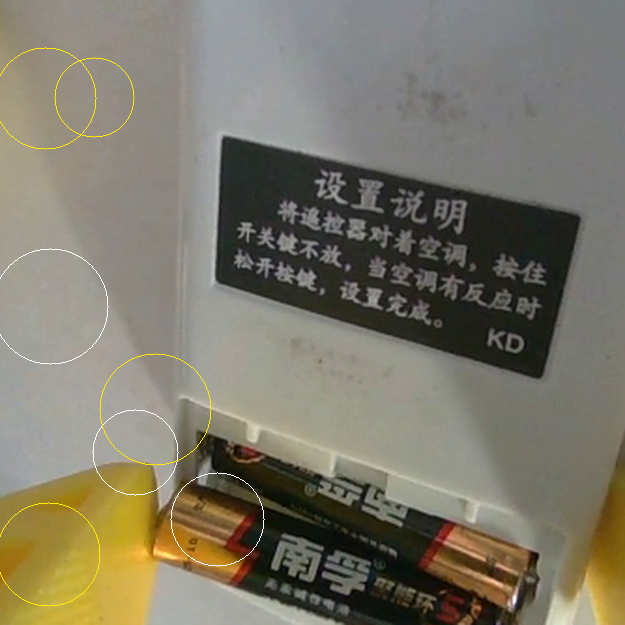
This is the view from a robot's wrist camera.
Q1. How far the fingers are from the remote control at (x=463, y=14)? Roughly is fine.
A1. 6 cm away.

